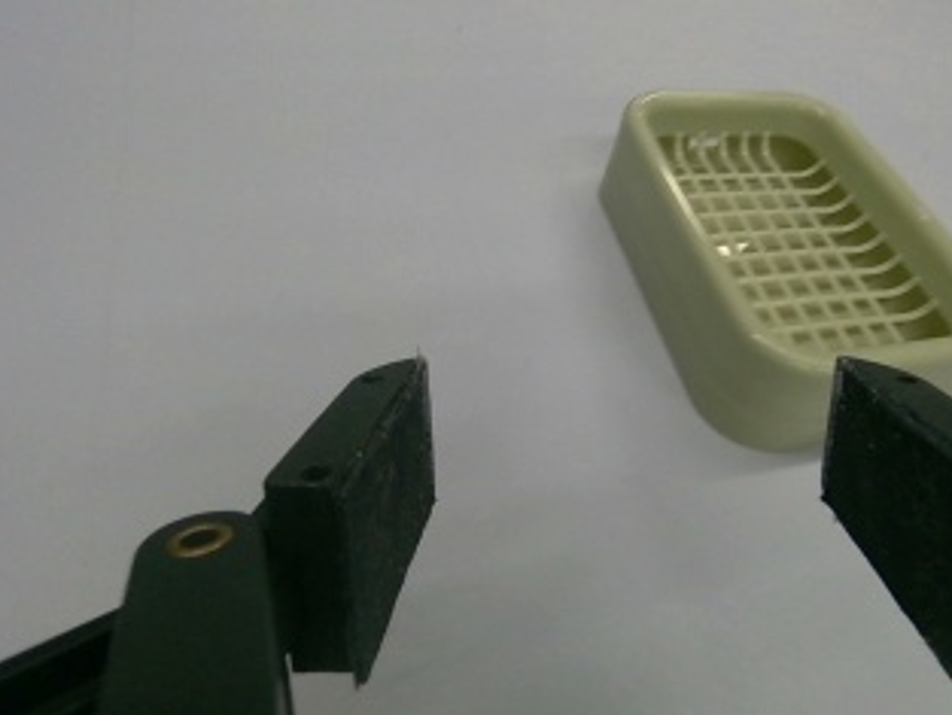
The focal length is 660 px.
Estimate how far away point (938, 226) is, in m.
0.198
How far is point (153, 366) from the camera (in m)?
0.164
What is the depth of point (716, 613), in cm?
14.7
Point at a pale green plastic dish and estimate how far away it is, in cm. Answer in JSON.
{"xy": [798, 266], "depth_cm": 20.0}
